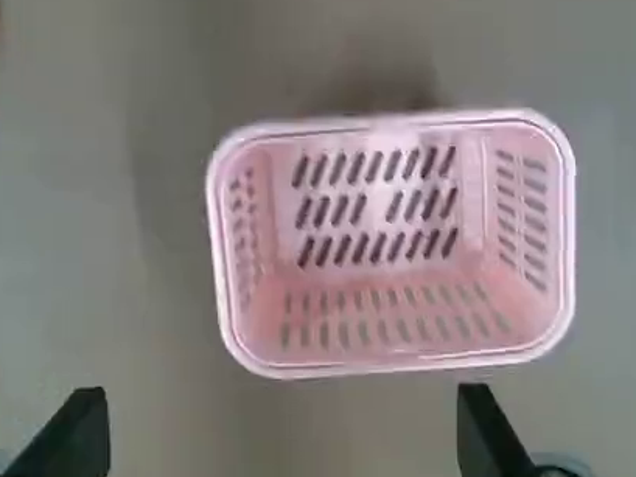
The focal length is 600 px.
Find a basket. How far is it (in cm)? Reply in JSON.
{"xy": [389, 238], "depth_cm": 61.0}
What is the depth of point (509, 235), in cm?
56.0
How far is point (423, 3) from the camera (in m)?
0.573
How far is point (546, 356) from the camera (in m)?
0.628
